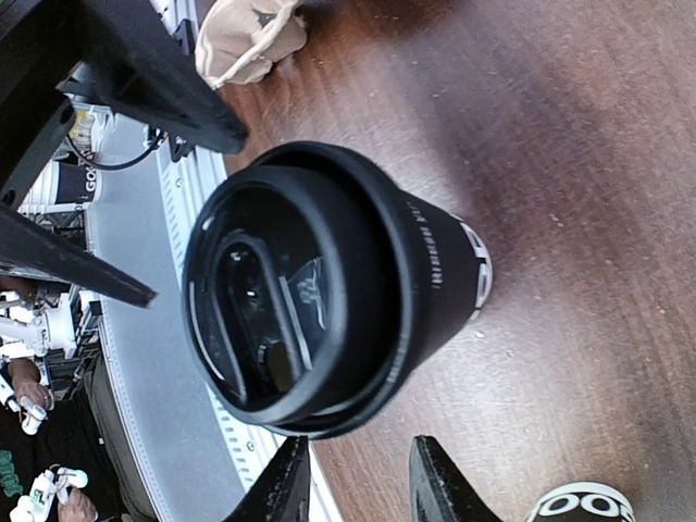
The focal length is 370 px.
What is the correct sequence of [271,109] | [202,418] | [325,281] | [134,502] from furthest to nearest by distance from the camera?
1. [134,502]
2. [202,418]
3. [271,109]
4. [325,281]

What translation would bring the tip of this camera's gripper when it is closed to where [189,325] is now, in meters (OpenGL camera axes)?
(-0.054, 0.033, -0.017)

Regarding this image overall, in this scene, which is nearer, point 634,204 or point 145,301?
point 145,301

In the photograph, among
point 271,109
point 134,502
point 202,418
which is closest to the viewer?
point 271,109

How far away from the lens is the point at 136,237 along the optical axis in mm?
454

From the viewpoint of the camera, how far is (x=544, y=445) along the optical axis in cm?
15.6

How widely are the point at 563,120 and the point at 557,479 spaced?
18.3 centimetres

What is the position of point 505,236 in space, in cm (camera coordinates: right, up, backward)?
(7.4, 1.1, -17.1)

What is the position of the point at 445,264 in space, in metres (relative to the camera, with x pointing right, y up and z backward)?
(0.027, -0.002, -0.105)

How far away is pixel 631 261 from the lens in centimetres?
13.3

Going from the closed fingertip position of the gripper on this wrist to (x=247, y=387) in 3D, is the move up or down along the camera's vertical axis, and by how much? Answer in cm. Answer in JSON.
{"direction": "up", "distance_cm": 1.9}

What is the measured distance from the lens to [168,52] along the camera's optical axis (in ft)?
0.28

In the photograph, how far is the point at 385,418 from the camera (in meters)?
0.22

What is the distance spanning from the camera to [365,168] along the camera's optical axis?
0.294ft

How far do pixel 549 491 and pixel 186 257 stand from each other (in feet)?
0.68

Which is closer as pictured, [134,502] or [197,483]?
[197,483]

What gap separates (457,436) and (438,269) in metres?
0.14

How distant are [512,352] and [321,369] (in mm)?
128

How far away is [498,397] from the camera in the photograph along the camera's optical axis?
173 mm

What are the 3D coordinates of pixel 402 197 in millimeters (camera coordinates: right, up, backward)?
(12, 15, -90)

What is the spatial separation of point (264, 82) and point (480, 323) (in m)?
0.25

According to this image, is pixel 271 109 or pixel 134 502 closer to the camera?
pixel 271 109

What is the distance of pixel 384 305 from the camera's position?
8.2 cm

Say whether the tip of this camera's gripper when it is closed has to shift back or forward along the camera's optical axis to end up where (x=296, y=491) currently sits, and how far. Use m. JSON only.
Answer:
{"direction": "back", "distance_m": 0.017}

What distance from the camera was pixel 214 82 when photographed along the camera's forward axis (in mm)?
238

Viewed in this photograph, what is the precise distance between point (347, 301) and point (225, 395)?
0.05m

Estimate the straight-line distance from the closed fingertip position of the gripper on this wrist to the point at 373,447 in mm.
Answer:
148
